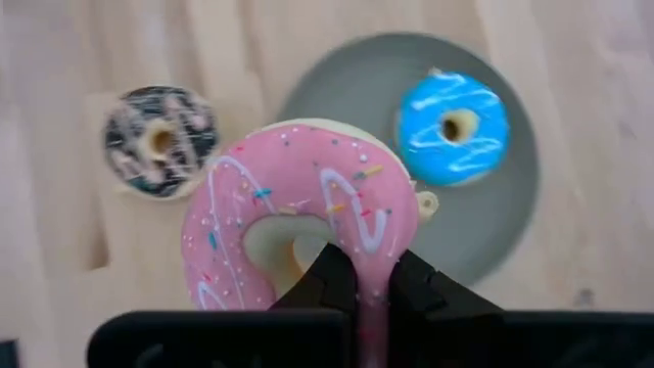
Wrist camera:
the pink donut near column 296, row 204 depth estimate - 9 cm
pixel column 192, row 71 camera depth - 26 cm
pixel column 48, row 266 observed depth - 24 cm
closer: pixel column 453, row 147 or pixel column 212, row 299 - Pixel column 212, row 299
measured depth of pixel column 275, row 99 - 26 cm
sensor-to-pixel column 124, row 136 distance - 22 cm
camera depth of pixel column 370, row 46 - 25 cm
